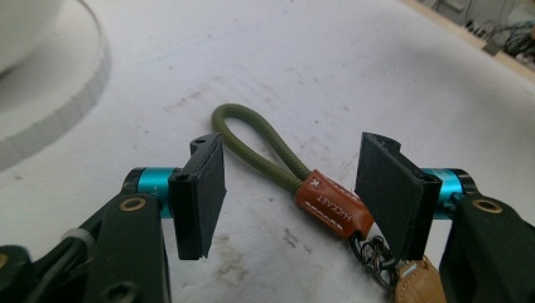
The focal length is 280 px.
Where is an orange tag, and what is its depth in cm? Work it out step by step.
Position in the image: (333, 205)
Endpoints: (304, 183), (368, 230)
Size in the image = sqrt((368 - 304)^2 + (230 - 183)^2) = 79 px
True size: about 3.8 cm
Distance from the camera = focal length * true size / size in the image = 280 * 3.8 / 79 = 13.5 cm
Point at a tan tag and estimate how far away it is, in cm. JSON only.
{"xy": [418, 288], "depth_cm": 12.2}
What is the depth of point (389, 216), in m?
0.083
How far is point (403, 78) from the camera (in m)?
0.250
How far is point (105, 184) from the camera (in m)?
0.122
